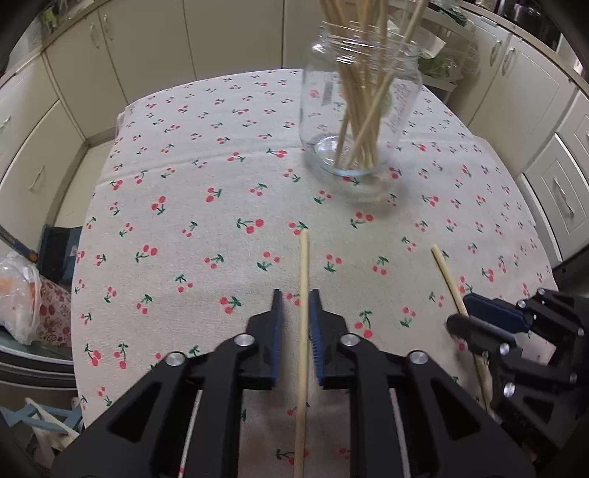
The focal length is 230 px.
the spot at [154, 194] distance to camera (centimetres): 16.3
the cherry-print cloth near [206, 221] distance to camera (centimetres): 15.5
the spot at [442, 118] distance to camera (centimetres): 25.0
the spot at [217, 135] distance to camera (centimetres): 20.1
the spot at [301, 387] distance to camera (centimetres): 10.8
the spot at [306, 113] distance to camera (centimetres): 15.5
